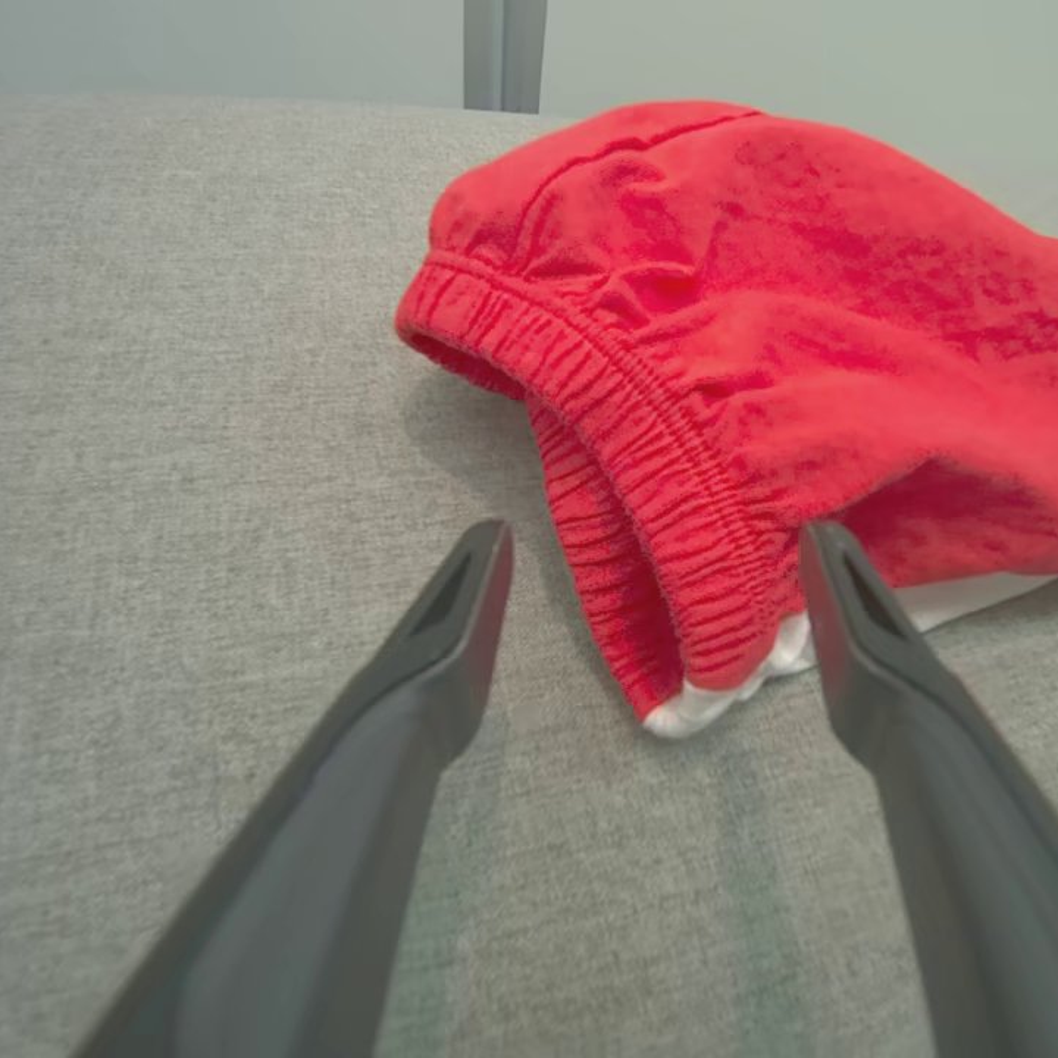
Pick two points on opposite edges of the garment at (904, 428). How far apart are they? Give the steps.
Real size ≈ 12.2 cm
Opposite edges: (801, 122), (965, 609)
Apparent size = √((965 − 801)² + (609 − 122)²) = 514 px
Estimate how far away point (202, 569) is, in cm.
14.1
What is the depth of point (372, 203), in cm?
24.7
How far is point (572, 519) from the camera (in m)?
0.147
